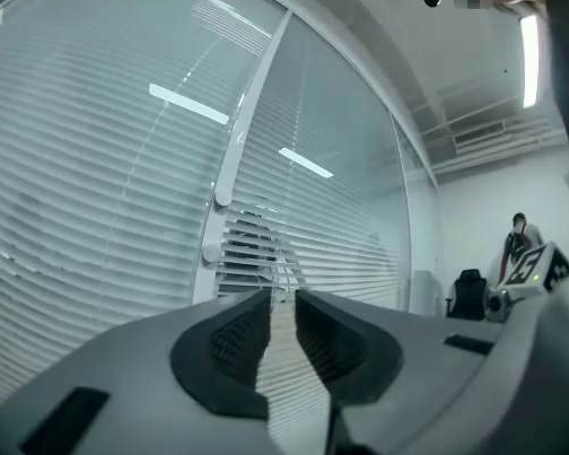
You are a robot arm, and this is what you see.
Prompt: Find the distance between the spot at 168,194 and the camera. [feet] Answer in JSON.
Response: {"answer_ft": 0.9}

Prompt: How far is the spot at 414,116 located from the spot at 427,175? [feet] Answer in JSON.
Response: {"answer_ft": 4.0}

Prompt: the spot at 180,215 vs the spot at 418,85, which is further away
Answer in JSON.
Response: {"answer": "spot at 418,85"}

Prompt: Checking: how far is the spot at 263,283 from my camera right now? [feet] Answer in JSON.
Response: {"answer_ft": 1.2}

